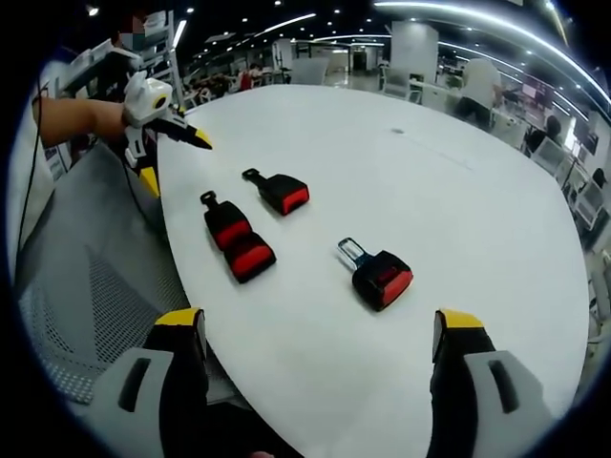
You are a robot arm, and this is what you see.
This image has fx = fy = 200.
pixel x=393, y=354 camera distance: 0.156m
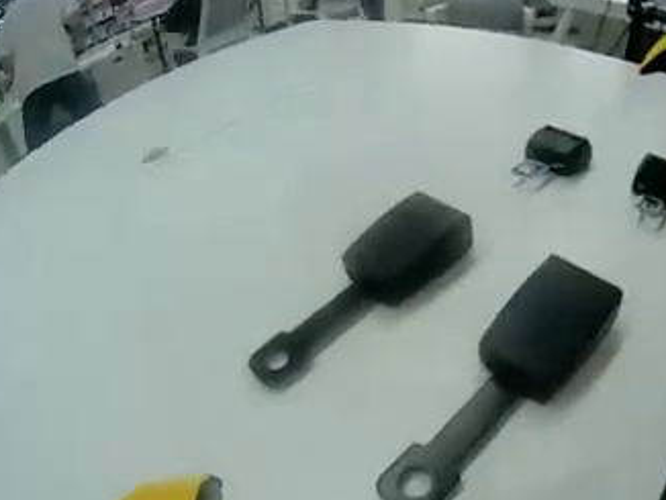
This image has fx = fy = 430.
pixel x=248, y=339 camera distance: 0.248m
